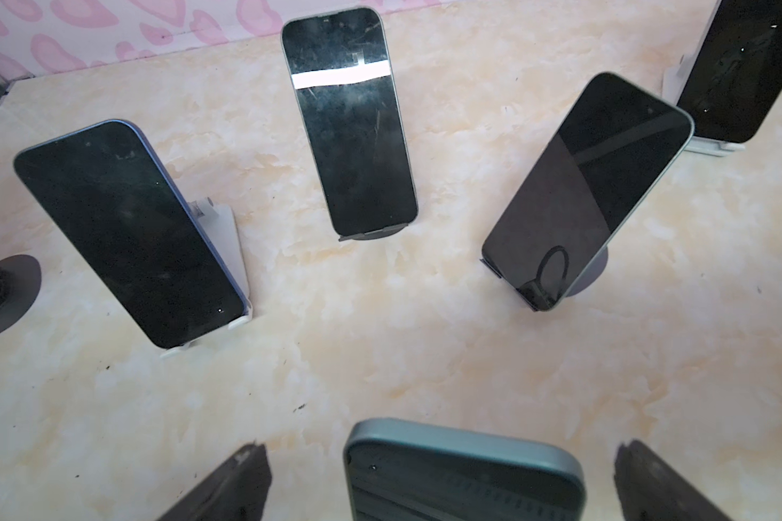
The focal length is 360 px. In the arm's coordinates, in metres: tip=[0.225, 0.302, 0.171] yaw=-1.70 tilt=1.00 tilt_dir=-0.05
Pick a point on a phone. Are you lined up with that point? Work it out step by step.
Phone: at (463, 504)
Where the gripper would land if lowered vertically: (438, 465)
Gap right in the image ≈ 0.005 m
Gap up in the image ≈ -0.009 m
Image right, in the arm's axes = (cos(yaw), sin(yaw)) = (cos(-1.70), sin(-1.70)) = (-0.129, -0.992)
Image up, in the arm's axes = (-sin(yaw), cos(yaw)) = (0.992, -0.129)
Move = gap right · image right + gap up · image up = 0.005 · (-0.129, -0.992) + (-0.009) · (0.992, -0.129) = (-0.010, -0.004) m
New position = tip + move = (0.225, 0.302) + (-0.010, -0.004) = (0.215, 0.298) m
Length of the move = √((-0.010)² + (-0.004)²) = 0.011 m
Lined up (within 0.02 m)? 0.011 < 0.02, so yes
